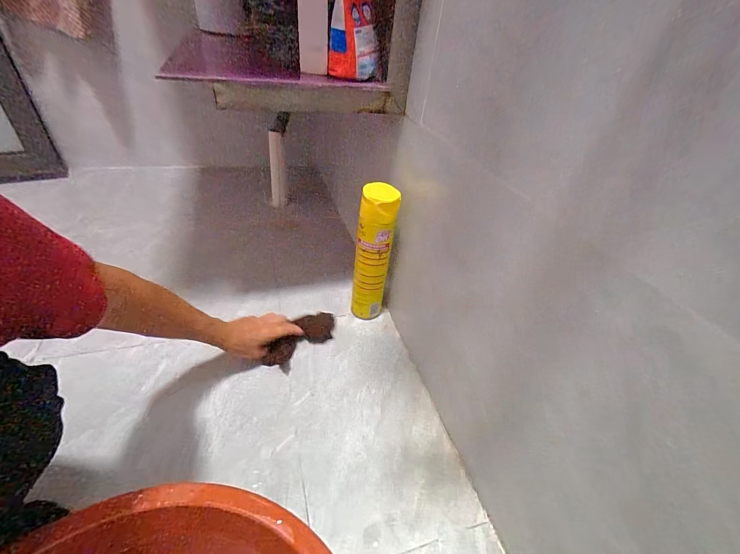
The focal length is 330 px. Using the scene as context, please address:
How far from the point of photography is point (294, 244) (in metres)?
1.165

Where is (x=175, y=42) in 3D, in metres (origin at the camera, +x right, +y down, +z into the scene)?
(-0.510, -0.614, 0.862)

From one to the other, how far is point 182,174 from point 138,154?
147mm

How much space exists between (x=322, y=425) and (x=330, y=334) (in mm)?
182

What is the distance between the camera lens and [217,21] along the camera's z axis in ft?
2.416

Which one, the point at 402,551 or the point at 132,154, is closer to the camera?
the point at 402,551

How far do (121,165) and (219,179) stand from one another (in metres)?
0.315

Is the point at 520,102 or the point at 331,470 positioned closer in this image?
the point at 520,102

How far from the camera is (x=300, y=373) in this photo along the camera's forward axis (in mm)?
576

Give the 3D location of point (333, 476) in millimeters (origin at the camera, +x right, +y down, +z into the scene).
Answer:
(-51, 277, 456)

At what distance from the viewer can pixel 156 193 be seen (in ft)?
3.737

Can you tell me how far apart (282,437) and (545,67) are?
1.932 feet

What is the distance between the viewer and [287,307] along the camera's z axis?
0.713m

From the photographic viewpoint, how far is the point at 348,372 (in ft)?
1.945

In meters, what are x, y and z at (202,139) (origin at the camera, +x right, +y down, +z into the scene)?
(-0.543, -0.446, 1.068)

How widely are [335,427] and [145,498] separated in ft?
0.835

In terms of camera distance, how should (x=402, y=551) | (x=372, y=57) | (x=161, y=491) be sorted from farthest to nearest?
(x=372, y=57), (x=402, y=551), (x=161, y=491)

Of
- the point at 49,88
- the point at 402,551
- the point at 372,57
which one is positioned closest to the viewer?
the point at 402,551

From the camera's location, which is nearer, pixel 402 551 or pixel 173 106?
pixel 402 551

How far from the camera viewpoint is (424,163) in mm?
540

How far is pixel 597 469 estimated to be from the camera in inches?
17.04

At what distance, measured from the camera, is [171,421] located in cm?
48.9

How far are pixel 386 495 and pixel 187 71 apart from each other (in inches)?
44.15
